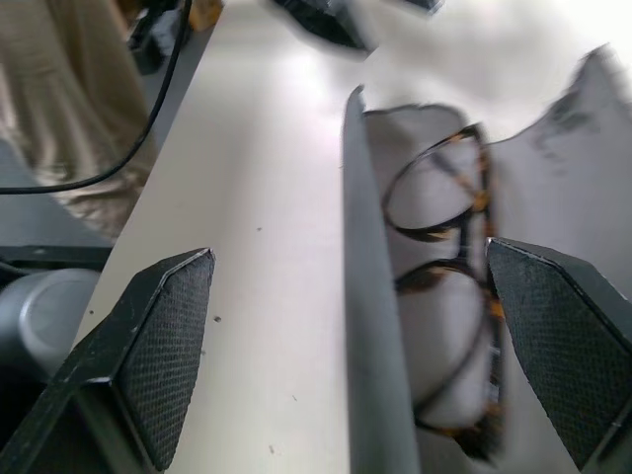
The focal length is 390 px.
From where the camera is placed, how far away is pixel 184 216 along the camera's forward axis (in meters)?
0.19

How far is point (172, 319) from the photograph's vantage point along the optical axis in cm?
7.2

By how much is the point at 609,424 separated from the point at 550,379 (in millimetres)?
15

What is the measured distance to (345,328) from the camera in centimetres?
14.4

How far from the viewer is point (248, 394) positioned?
13.7cm

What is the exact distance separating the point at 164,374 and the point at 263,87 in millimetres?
203

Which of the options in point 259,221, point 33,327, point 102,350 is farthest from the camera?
point 33,327

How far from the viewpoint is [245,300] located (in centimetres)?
15.8

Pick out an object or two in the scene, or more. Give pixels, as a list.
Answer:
- glasses (446, 297)

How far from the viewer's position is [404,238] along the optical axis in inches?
6.41

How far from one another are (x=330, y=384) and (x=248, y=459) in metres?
0.04

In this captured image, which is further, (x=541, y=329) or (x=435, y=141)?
(x=435, y=141)

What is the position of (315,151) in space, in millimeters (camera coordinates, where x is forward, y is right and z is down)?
(199, 3, -43)

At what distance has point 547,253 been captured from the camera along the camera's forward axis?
0.08 metres

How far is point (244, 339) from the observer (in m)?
0.15

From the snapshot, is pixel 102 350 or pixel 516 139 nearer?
pixel 102 350

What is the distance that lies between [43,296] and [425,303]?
292 millimetres

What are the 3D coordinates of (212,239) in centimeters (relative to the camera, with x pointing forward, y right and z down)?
(17.8, -4.5, 0.1)
